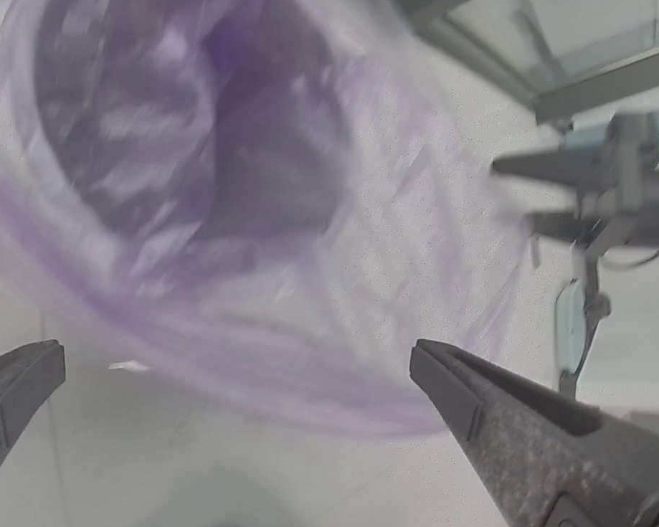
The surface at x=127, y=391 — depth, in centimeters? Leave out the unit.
35.3
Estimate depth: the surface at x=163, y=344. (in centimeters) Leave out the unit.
38.4
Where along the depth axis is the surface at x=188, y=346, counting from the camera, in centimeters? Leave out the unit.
40.5
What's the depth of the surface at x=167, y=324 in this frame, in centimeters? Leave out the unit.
38.5
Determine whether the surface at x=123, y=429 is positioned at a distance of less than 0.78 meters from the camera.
Yes.
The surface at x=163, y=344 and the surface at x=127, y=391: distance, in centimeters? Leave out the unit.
6.4
